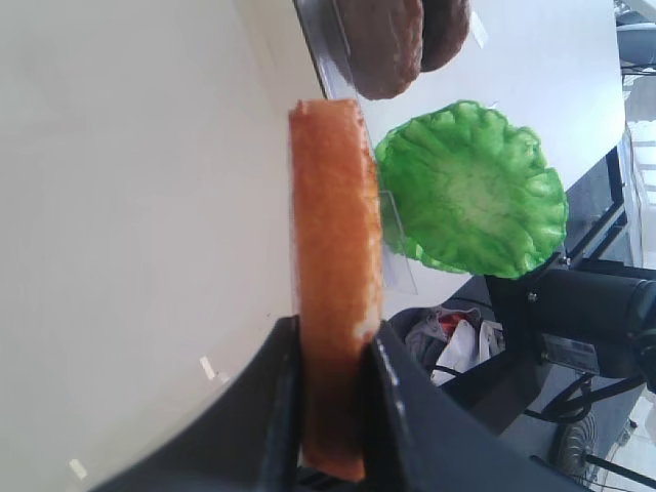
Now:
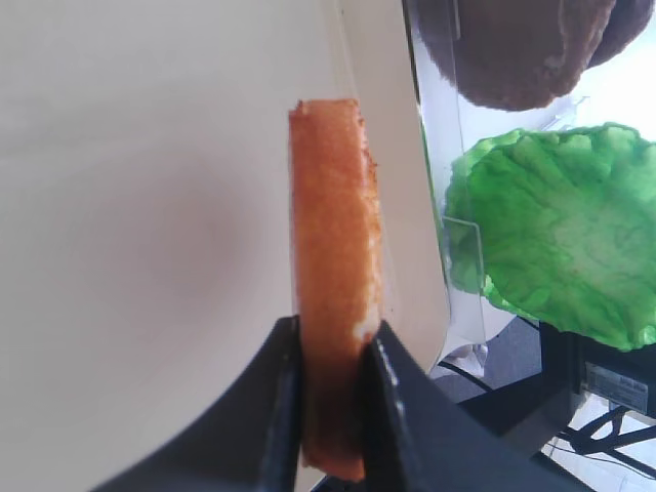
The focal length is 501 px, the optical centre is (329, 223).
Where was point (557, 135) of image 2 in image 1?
[429, 115]
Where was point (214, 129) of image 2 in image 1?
[179, 122]
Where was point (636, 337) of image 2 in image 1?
[519, 265]
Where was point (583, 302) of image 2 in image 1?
[481, 245]
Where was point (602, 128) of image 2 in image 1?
[455, 104]
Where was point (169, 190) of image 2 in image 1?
[150, 163]
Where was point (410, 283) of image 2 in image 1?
hidden
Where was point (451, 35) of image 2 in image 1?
[344, 53]
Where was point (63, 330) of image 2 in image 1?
[82, 254]
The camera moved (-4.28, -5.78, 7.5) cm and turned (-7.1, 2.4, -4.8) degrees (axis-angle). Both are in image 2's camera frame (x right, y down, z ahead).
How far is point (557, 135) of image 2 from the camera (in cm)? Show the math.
In image 1: (429, 115)
Lens distortion: small
Without the rotation = (429, 115) rotated by (7.1, -2.4, 4.8) degrees = (422, 57)
Disparity in x = 422 - 557 = -135 px
Pixels from centre = 422 - 329 = 93 px
Depth = (focal length * move right - pixels from centre * move ahead) / disparity = (501 * (-4.28) - 93 * 7.5) / (-135) = (-2144.28 - 697.5) / (-135) = -2841.78 / (-135) = 21.1 cm
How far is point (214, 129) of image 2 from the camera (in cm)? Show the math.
In image 1: (179, 122)
Lens distortion: small
Without the rotation = (179, 122) rotated by (7.1, -2.4, 4.8) degrees = (162, 40)
Disparity in y = 40 - 129 = -89 px
Pixels from centre = 40 - 223 = -183 px
Depth = (focal length * move down - pixels from centre * move ahead) / disparity = (501 * (-5.78) - (-183) * 7.5) / (-89) = (-2895.78 - (-1372.5)) / (-89) = -1523.28 / (-89) = 17.1 cm
